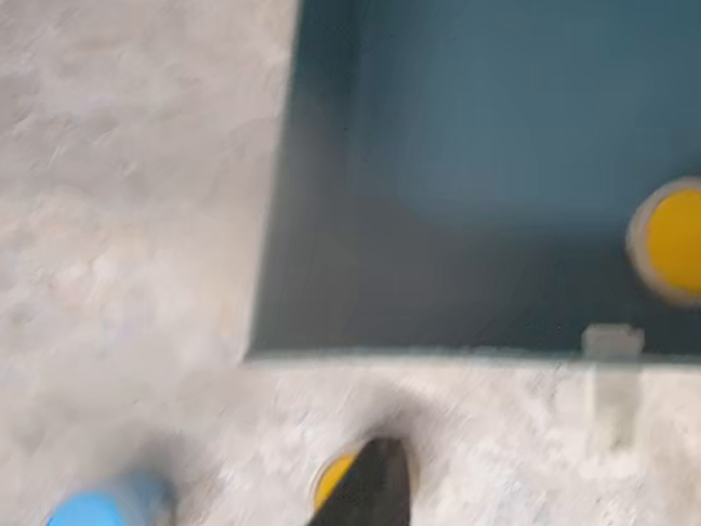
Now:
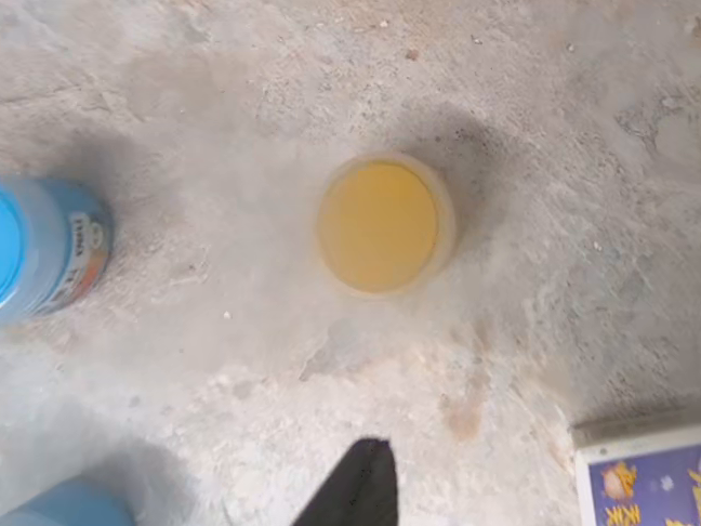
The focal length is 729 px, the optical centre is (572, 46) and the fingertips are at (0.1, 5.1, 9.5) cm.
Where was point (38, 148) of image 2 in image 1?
[123, 449]
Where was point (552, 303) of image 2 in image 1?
out of view
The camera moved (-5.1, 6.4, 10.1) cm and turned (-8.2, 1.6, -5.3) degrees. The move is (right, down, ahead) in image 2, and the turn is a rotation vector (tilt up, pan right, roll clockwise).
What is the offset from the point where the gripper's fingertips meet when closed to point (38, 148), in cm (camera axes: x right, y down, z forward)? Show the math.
In image 1: (123, 449)
Lens distortion: small, but non-square pixels can throw off triangulation
Depth ≈ 20.4 cm
Right of the camera ≈ -14.9 cm
Down from the camera ≈ 2.6 cm
Offset = (right, down, depth) − fingertips = (-14.9, 2.6, 20.4) − (0.1, 5.1, 9.5) = (-15.0, -2.5, 10.9) cm
If I closed now, would that point be between the fingertips? no
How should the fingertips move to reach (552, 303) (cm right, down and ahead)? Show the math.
In image 1: out of view, so can't triangulate
Depth ≈ 20.2 cm
Right of the camera ≈ -0.5 cm
Down from the camera ≈ 6.6 cm
Offset = (right, down, depth) − fingertips = (-0.5, 6.6, 20.2) − (0.1, 5.1, 9.5) = (-0.6, 1.5, 10.7) cm
If I closed now, would that point be between the fingertips? no
